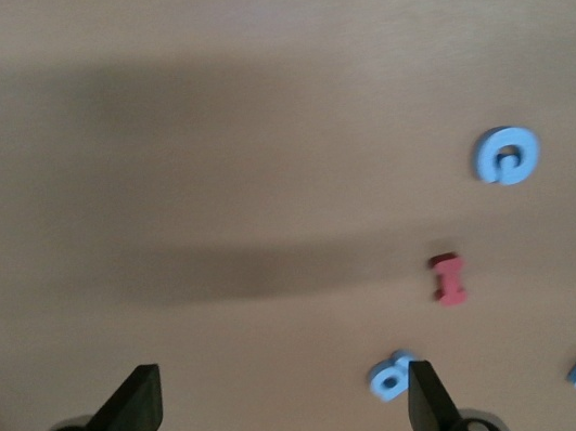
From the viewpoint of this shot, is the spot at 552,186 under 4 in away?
No.
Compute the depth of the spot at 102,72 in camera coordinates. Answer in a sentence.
The camera is separated from the spot at 102,72 by 21.1 cm.
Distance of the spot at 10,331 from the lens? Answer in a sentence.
Along the camera's viewing axis, the spot at 10,331 is 26.3 cm out.
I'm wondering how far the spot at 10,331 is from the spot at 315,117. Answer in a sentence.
A string stretched from the spot at 315,117 to the spot at 10,331 would measure 22.4 cm.
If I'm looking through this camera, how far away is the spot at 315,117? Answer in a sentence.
Measured from the camera, the spot at 315,117 is 21.9 cm away.
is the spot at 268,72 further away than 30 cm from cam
No.
